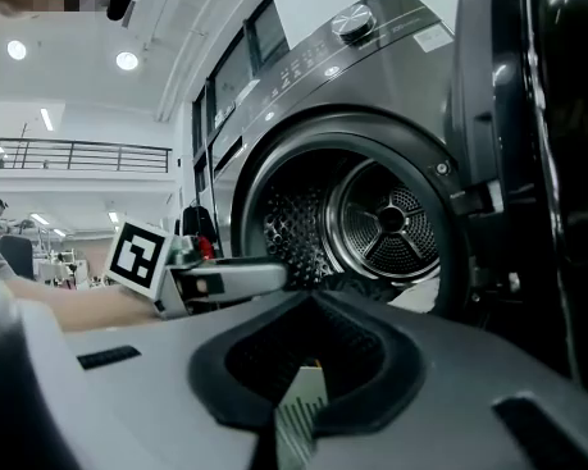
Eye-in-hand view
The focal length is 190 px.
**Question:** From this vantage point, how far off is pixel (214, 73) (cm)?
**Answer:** Roughly 329.1cm.

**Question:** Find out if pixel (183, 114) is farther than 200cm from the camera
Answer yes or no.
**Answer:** yes

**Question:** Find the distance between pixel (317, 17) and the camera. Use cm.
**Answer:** It's 99.2cm away.

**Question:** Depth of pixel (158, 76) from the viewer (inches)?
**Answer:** Depth: 130.2in.

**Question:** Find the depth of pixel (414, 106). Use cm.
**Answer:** 15.1cm or so.

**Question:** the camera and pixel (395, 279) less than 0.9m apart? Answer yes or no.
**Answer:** yes

